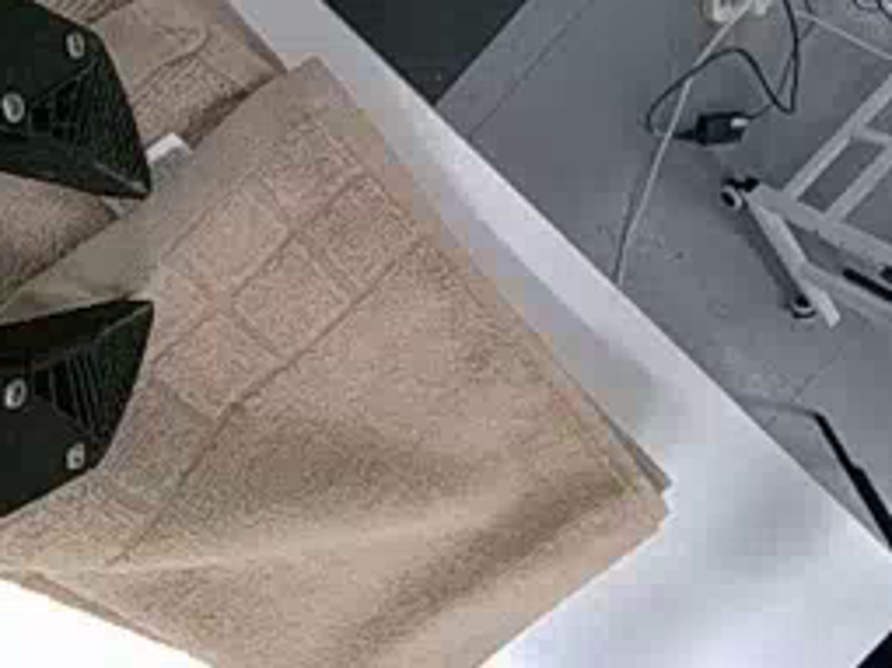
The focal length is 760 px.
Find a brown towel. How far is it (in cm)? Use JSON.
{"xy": [365, 487], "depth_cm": 27.3}
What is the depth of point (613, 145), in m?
1.32
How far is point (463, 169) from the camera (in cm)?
25.5
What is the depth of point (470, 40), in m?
0.75
